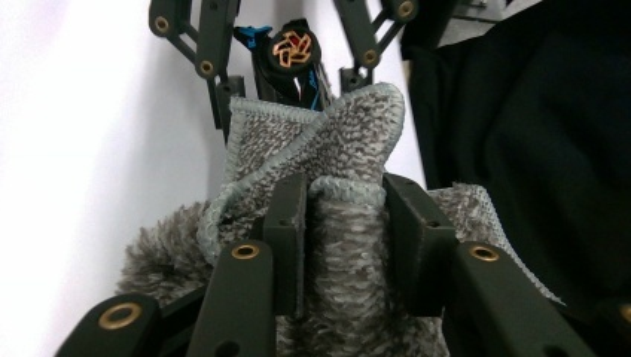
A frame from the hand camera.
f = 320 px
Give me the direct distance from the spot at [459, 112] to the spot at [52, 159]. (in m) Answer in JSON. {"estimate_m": 0.310}
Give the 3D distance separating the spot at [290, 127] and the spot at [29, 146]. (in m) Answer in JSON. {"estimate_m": 0.153}
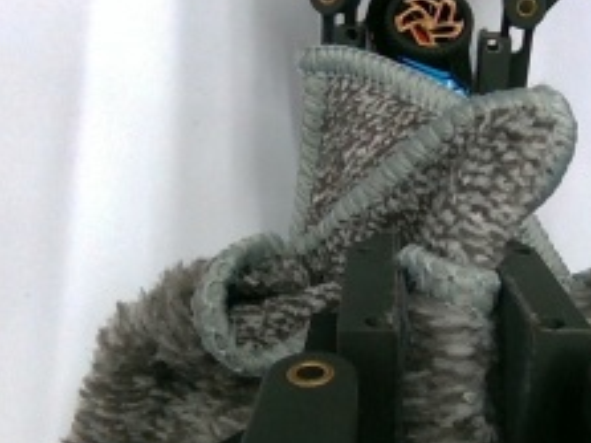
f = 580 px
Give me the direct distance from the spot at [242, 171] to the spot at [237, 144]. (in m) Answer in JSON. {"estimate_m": 0.011}
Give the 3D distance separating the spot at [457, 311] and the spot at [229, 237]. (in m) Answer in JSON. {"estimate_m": 0.117}
